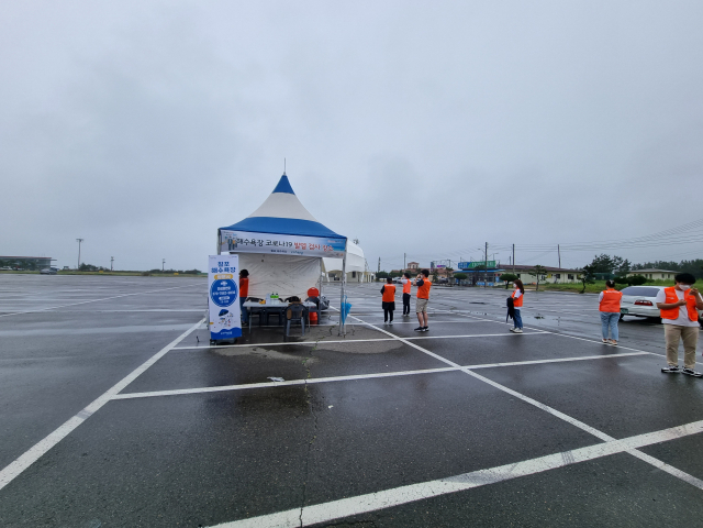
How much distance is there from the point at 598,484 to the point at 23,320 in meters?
14.4

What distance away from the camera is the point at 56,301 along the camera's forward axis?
14.7 metres

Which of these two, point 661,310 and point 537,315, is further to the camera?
point 537,315

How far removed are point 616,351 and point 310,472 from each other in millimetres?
8306

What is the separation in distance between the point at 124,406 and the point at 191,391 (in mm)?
803

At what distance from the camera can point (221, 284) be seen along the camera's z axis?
6961 mm

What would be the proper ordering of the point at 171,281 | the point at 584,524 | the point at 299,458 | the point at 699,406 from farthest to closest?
the point at 171,281, the point at 699,406, the point at 299,458, the point at 584,524

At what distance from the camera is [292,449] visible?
9.92 feet

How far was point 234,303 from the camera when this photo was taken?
7035mm

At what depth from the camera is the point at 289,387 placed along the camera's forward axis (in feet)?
15.2

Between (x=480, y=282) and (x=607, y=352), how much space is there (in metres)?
61.2

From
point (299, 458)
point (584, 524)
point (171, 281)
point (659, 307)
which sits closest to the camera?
point (584, 524)

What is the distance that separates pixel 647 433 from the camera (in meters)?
3.42

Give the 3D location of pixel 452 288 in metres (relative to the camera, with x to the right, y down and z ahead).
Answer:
(15.15, 3.73, 44.88)

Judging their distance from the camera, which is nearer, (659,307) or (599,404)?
(599,404)

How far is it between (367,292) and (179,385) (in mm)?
26836

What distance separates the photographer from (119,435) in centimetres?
322

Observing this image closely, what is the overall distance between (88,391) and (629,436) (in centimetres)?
707

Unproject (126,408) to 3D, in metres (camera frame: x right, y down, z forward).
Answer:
(-2.89, 1.86, 3.84)

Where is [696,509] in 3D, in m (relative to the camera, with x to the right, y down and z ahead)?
(2.65, 1.88, 2.29)

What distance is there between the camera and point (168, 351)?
6.55 m

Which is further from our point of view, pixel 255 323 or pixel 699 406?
pixel 255 323

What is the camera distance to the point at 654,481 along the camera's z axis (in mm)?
2617
